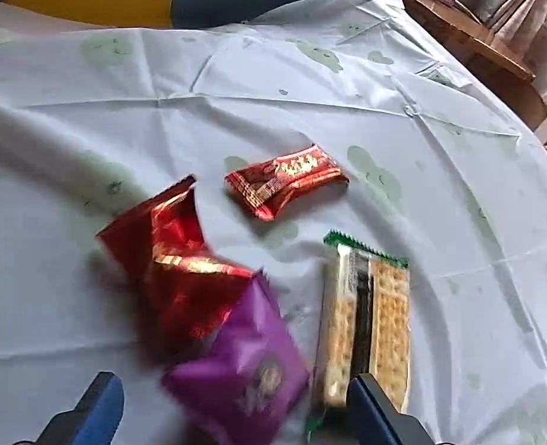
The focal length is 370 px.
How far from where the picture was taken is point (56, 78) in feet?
0.74

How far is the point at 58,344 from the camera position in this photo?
13.2 cm

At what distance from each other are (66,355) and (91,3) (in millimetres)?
792

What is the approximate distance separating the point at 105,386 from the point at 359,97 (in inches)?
12.82

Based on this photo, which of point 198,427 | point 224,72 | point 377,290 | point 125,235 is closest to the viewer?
point 198,427

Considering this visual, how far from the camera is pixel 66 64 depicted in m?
0.24

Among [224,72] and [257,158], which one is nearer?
[257,158]

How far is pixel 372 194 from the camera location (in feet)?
0.84

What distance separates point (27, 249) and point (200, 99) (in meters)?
0.16

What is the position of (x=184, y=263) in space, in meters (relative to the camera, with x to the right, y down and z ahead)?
(-0.037, 0.017, 0.148)

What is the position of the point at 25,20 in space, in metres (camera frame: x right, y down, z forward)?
(-0.418, -0.386, 0.469)

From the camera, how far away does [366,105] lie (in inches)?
13.04

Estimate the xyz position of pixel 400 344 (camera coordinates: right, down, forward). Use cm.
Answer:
(6.7, 6.0, 17.2)

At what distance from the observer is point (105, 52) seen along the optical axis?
26.1 centimetres

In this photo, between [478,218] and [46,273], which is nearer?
[46,273]

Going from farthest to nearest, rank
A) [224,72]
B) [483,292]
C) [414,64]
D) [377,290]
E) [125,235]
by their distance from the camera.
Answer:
[414,64] > [224,72] > [483,292] > [377,290] > [125,235]

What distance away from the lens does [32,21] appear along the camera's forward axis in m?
0.48

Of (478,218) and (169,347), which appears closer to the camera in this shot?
(169,347)

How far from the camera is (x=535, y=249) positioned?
0.31 metres

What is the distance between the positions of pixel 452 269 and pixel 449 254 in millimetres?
14

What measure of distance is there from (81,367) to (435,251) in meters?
0.24

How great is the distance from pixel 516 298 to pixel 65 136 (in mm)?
353

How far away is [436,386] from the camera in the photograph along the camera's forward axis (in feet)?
0.60
